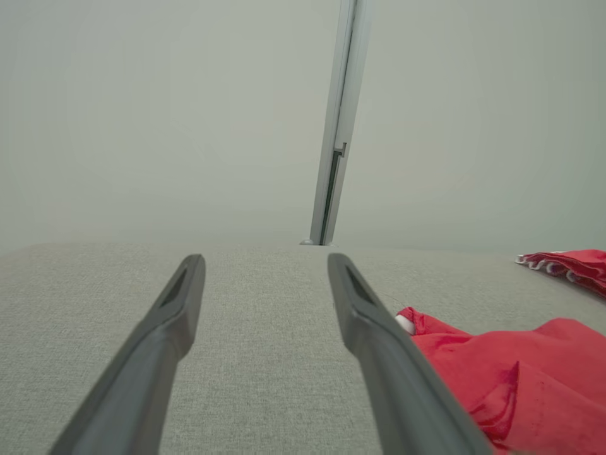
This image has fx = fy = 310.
the point at (197, 398) vs the point at (575, 258) nearer: The point at (197, 398)
lens-to-point at (257, 310) distance: 320 millimetres
measured depth of the point at (24, 147): 655 millimetres
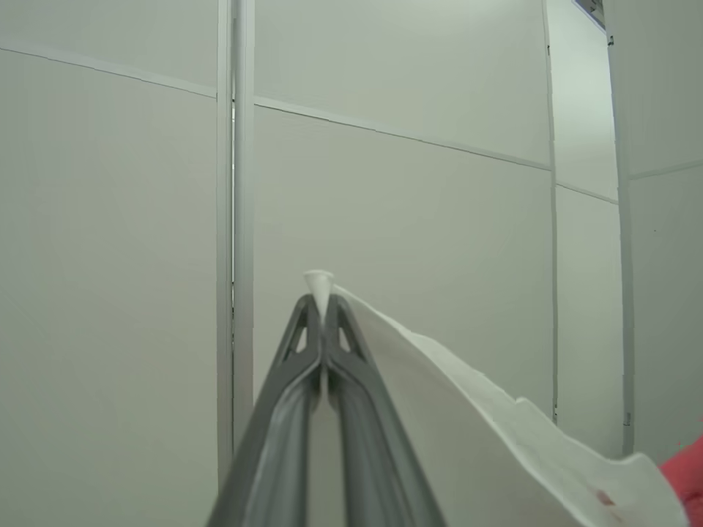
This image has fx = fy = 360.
the point at (426, 226) vs the point at (124, 39) nearer: The point at (124, 39)
lens-to-point at (515, 237) distance: 1094 millimetres
measured depth of the point at (532, 269): 1121 millimetres
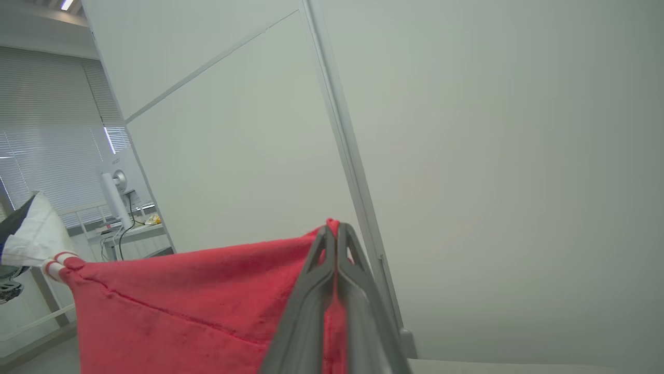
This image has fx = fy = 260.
the point at (538, 84) vs the point at (511, 258) nearer: The point at (538, 84)
lens-to-point at (470, 115) distance: 579 millimetres
measured depth of the point at (483, 294): 652 millimetres
